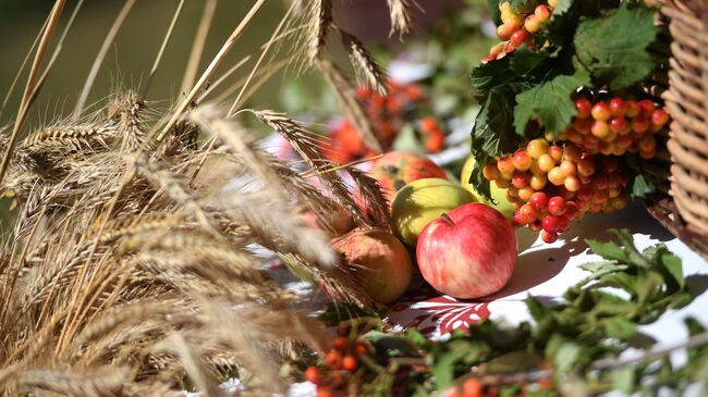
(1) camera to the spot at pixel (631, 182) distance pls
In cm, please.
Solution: 73.5 centimeters
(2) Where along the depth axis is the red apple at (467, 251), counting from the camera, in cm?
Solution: 74.4 centimeters
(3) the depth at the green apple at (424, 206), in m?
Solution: 0.823 meters
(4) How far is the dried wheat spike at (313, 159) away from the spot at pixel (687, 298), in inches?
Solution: 10.2 inches
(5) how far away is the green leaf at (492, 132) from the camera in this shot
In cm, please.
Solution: 73.4 centimeters
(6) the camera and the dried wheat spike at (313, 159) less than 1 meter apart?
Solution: yep
